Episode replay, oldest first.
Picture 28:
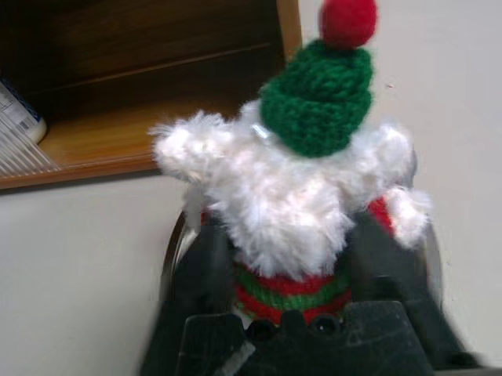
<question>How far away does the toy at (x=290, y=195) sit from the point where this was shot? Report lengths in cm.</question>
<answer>8.5 cm</answer>
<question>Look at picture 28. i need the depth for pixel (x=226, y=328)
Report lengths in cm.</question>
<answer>6.3 cm</answer>
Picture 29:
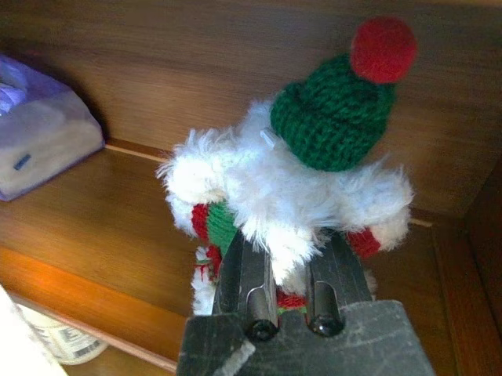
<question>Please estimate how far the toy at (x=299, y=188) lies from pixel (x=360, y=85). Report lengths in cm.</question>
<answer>3.3 cm</answer>
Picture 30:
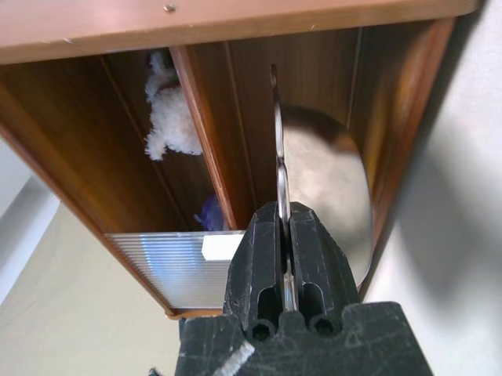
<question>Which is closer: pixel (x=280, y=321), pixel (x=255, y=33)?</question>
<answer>pixel (x=280, y=321)</answer>
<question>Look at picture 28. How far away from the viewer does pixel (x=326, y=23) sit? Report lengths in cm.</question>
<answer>7.5 cm</answer>
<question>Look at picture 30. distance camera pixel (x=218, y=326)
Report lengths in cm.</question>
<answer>6.2 cm</answer>
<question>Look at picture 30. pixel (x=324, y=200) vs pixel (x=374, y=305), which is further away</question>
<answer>pixel (x=324, y=200)</answer>
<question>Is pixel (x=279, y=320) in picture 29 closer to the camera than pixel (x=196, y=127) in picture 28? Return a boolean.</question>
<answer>true</answer>
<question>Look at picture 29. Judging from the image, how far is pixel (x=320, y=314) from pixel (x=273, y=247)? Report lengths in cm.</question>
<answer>2.0 cm</answer>
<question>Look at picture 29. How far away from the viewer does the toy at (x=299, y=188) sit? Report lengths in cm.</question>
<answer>8.5 cm</answer>
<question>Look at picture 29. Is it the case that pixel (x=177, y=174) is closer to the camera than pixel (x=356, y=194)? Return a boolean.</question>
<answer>false</answer>
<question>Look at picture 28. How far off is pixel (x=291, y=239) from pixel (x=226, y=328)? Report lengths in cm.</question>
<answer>3.0 cm</answer>
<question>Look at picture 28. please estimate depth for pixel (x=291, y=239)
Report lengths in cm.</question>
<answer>8.3 cm</answer>
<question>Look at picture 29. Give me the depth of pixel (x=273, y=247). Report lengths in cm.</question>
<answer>8.0 cm</answer>
